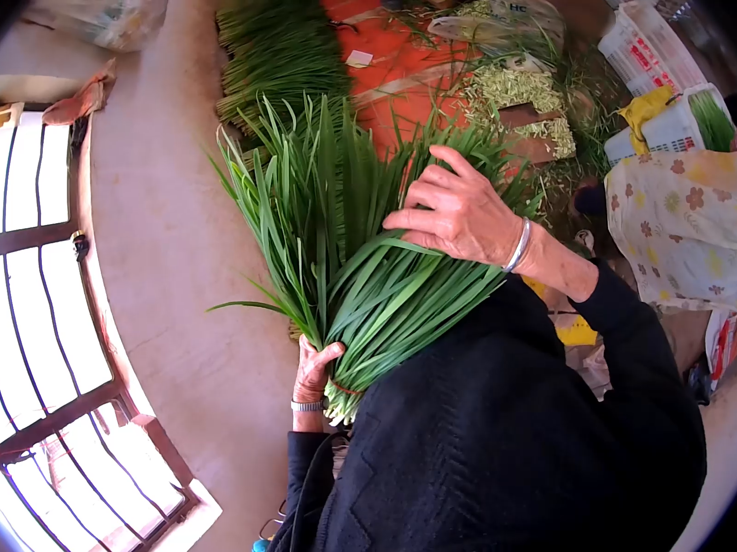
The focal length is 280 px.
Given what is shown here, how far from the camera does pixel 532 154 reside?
3.054ft

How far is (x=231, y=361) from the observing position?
2.854 ft

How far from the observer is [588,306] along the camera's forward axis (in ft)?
0.815

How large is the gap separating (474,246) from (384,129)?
3.642 ft

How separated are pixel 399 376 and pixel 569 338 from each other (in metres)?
1.058

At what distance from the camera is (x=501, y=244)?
0.245m

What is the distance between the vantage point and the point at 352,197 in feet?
0.946

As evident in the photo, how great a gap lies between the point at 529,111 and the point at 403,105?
552 mm

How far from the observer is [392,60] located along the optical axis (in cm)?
112.5

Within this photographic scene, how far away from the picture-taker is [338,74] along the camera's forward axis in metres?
1.128

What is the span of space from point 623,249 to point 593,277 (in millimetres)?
939

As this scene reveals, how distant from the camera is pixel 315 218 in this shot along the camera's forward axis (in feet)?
0.907

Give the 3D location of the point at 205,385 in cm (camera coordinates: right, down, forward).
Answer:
(-50.0, 33.8, 71.8)

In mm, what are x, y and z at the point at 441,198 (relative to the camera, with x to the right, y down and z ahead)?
(68, -72, 249)

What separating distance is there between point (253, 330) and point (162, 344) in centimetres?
43.5

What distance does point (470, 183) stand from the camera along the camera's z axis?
0.798ft

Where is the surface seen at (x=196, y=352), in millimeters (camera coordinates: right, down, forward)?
(-521, 232, 717)
